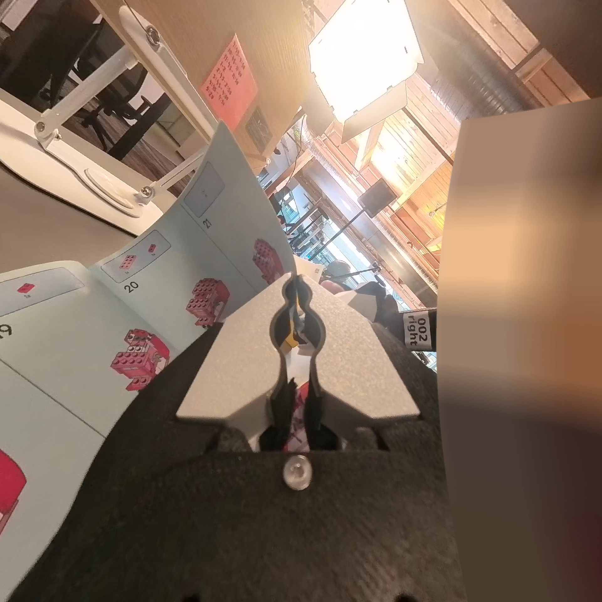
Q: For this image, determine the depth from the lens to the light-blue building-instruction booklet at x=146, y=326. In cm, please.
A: 20.2
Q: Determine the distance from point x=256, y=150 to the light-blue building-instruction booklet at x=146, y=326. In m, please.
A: 0.371
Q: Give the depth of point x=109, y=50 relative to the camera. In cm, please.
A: 222.0
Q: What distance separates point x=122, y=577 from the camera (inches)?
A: 1.5
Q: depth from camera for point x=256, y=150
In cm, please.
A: 43.9
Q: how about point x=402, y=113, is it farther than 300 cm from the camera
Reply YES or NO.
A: YES
